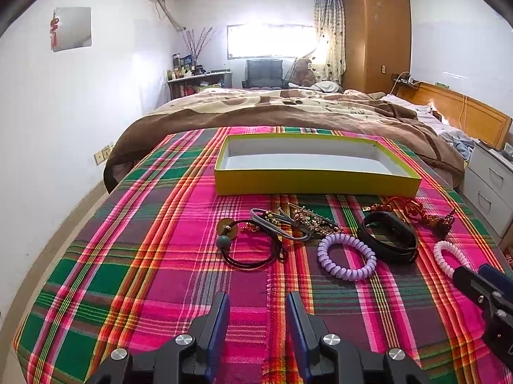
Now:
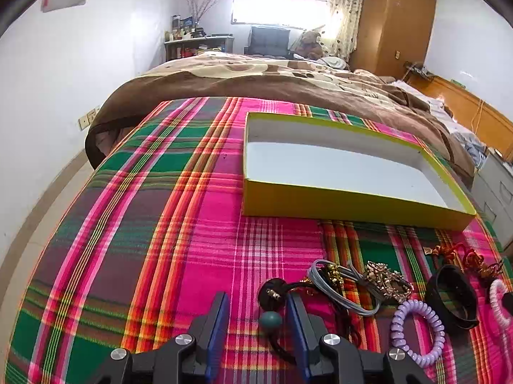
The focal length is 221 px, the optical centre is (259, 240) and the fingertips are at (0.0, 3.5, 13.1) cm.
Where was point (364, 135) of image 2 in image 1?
[326, 139]
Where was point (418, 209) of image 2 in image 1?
[360, 178]
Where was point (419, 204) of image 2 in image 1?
[361, 173]
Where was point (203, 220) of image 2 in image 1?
[192, 200]
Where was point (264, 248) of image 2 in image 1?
[228, 211]
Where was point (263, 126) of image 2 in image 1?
[240, 143]
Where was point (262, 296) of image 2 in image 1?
[219, 228]
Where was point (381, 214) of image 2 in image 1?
[323, 185]
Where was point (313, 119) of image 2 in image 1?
[284, 134]
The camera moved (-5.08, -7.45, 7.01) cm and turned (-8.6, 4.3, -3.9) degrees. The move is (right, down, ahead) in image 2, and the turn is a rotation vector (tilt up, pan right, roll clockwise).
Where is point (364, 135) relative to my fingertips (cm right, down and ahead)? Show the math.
In image 1: (326, 139)
Lens distortion: too large to triangulate
Estimated depth ≈ 25.4 cm
Right of the camera ≈ 14.5 cm
Down from the camera ≈ -14.5 cm
From the fingertips = (right, down, depth) - fingertips = (14.5, -14.5, 25.4) - (0.0, 3.5, 13.1) = (14.5, -18.0, 12.3) cm
Between the fingers? no
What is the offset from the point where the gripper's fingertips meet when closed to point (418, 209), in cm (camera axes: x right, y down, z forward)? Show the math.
In image 1: (360, 178)
Lens distortion: too large to triangulate
Estimated depth ≈ 16.2 cm
Right of the camera ≈ 14.4 cm
Down from the camera ≈ -2.8 cm
From the fingertips = (right, down, depth) - fingertips = (14.4, -2.8, 16.2) - (0.0, 3.5, 13.1) = (14.4, -6.3, 3.1) cm
Between the fingers? no
